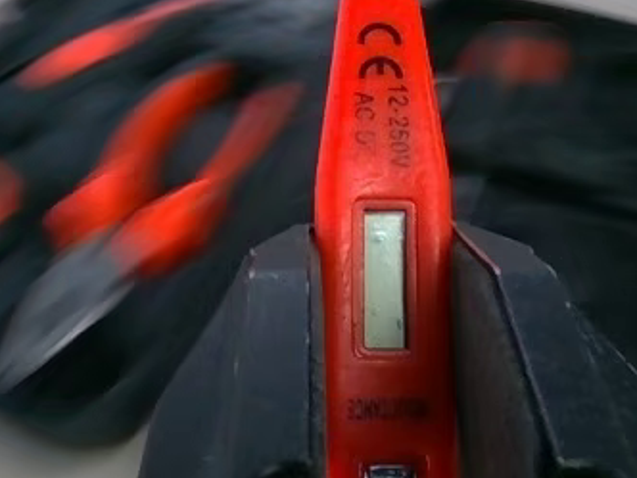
[request] Can you tell how far the slim orange tester pen seen at (382, 231) is from the camera?
(1) 198 mm (2) 134 mm (3) 292 mm (4) 91 mm
[reply] 4
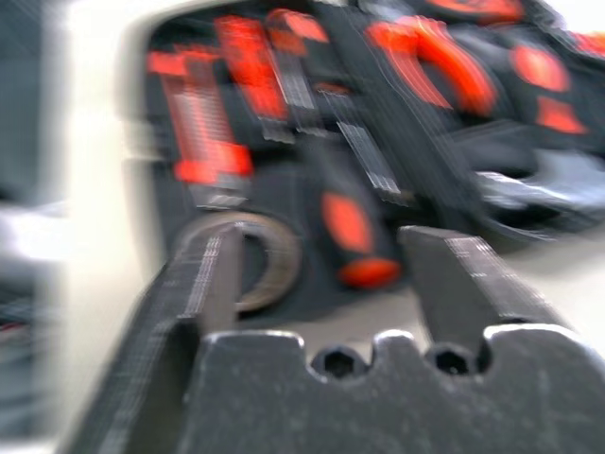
[request] Can you tell how far the tape roll seen at (254, 258) is from the camera?
(1) 64 mm (2) 174 mm (3) 106 mm (4) 286 mm
[reply] 2
